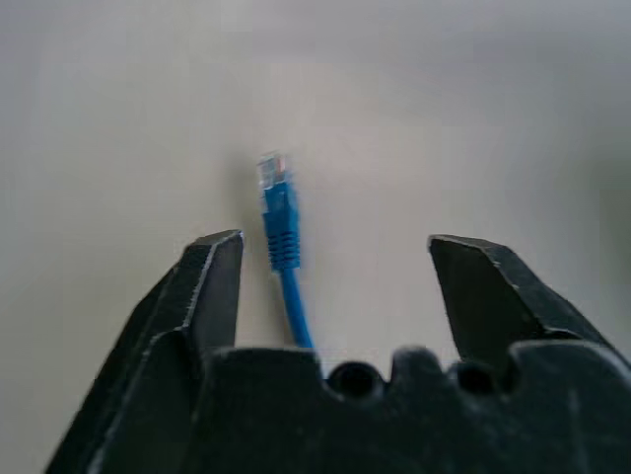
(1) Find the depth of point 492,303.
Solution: roughly 0.074 m
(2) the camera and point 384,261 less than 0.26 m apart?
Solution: yes
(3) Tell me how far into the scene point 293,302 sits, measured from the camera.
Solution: roughly 0.130 m
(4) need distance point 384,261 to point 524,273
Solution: roughly 0.064 m
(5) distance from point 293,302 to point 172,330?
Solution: roughly 0.071 m
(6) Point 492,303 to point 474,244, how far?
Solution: roughly 0.015 m
